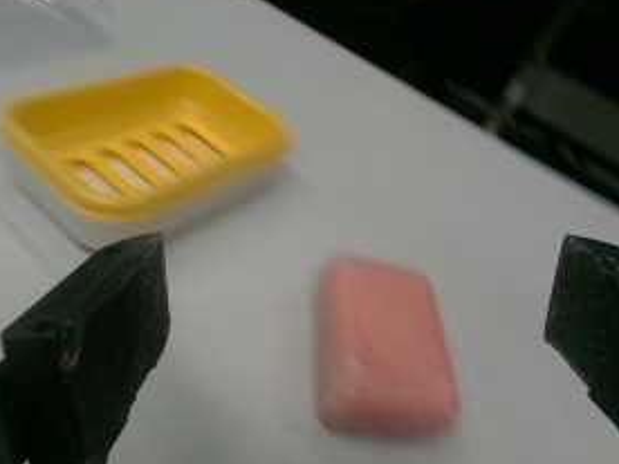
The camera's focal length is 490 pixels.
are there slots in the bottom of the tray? yes, there are
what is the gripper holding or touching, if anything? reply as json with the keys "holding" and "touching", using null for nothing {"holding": null, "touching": null}
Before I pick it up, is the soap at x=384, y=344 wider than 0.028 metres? yes
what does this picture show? a slightly blurry view of a pink bar that looks like soap and a yellow and white slotted dish on a pale table, with dark gripper fingers at the left and right edges.
